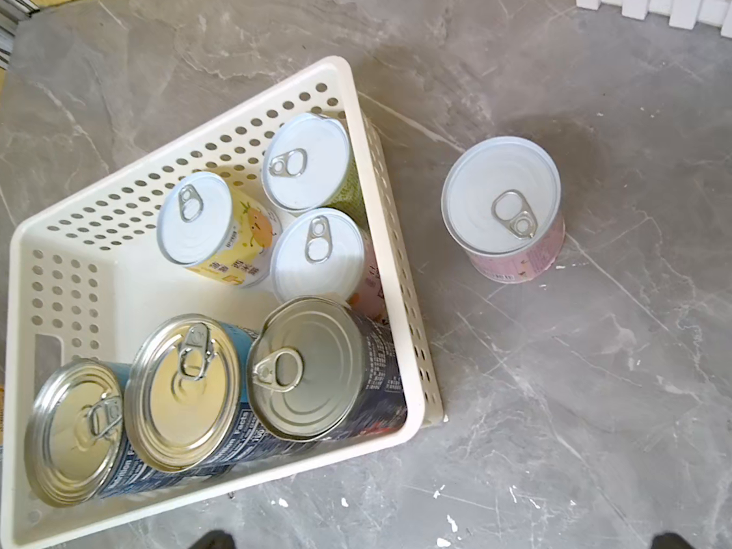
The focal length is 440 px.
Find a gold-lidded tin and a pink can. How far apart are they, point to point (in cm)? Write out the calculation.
Gold-lidded tin: at (192, 423), depth ≈ 25.3 cm
Pink can: at (500, 190), depth ≈ 27.7 cm
Difference across the image ≈ 22.4 cm
Depth difference = 27.7 − 25.3 = 2.4 cm
Total distance = √(difference across the image² + depth difference²) = √(22.4² + 2.4²) = 22.5 cm
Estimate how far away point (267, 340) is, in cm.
25.0
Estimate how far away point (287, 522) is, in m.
0.339
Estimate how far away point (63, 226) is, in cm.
39.8
